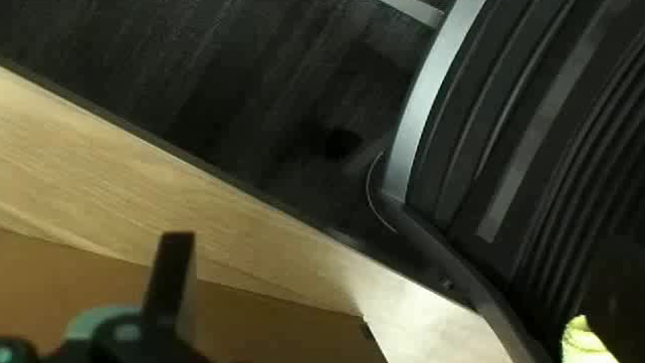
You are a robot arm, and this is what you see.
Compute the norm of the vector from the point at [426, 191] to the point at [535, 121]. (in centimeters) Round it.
18cm
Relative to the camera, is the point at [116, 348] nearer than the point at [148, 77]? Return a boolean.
True
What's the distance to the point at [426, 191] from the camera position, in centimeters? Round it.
95cm
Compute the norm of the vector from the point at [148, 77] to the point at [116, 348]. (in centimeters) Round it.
132cm
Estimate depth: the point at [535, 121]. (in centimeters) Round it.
82cm
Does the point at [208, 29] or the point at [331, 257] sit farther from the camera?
The point at [208, 29]
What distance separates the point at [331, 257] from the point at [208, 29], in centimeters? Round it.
78cm
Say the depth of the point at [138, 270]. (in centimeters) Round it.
66cm
